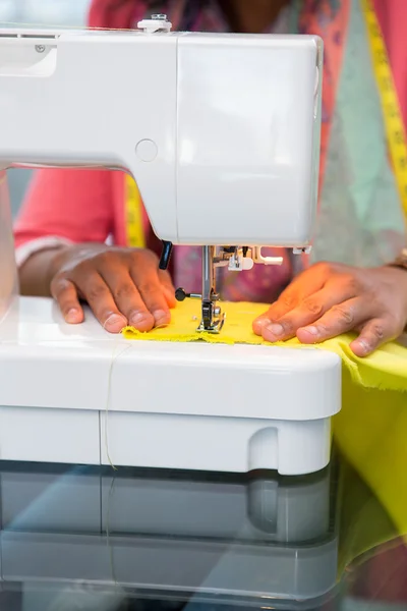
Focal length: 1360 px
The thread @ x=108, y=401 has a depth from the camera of 80.8 cm.
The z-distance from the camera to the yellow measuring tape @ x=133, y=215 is 119.8 cm.
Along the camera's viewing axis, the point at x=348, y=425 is 88.2 cm out.
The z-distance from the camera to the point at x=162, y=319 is 87.3 cm.
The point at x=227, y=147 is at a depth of 78.4 cm.
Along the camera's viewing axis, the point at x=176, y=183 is 79.4 cm out.
